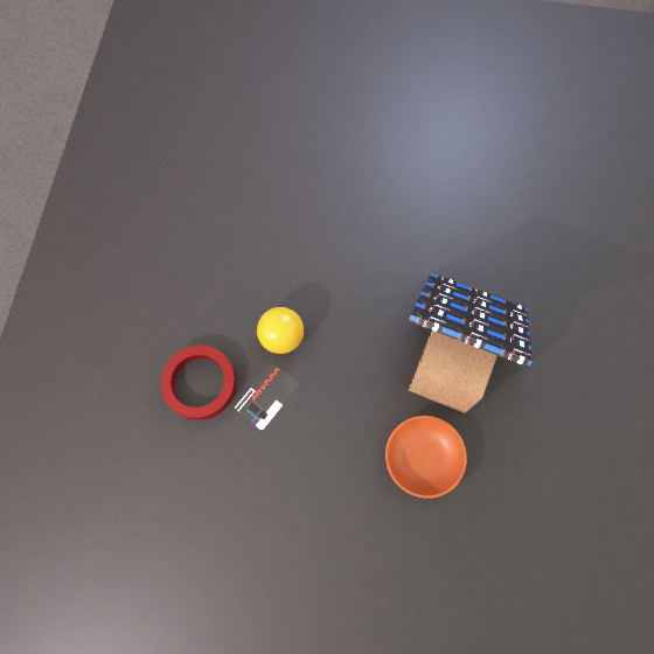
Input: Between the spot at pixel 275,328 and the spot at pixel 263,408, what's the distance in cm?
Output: 12.1cm
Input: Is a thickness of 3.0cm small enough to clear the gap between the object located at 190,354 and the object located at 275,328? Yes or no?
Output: Yes
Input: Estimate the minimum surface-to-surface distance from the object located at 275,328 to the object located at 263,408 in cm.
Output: 1.9cm
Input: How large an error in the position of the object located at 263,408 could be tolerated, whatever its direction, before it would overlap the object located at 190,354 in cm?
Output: 0.7cm
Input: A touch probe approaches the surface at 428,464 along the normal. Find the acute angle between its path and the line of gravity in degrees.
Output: 0 degrees
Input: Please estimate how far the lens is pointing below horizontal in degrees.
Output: 73 degrees
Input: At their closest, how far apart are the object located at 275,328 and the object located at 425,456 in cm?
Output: 17.9cm
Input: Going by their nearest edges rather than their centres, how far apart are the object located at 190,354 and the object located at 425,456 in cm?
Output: 22.8cm
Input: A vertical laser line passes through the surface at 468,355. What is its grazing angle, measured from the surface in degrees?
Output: 90 degrees
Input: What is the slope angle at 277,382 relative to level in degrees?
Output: 0 degrees
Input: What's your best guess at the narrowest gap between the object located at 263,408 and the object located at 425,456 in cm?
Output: 15.1cm
